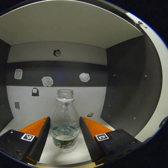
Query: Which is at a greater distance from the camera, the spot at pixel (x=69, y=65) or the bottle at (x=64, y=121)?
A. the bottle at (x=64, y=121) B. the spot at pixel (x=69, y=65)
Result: B. the spot at pixel (x=69, y=65)
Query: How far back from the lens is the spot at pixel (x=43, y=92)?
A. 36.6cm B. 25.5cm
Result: B. 25.5cm
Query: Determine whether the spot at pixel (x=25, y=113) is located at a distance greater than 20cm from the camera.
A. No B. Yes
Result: B. Yes
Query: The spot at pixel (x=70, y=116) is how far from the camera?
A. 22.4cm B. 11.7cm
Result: B. 11.7cm
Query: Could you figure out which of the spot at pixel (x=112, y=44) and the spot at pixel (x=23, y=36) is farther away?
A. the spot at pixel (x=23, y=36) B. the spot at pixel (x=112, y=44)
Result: B. the spot at pixel (x=112, y=44)
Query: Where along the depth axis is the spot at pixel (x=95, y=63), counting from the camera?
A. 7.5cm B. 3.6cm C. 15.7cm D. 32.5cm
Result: D. 32.5cm
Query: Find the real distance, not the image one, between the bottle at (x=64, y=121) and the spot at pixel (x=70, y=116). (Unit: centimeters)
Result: 1.4cm
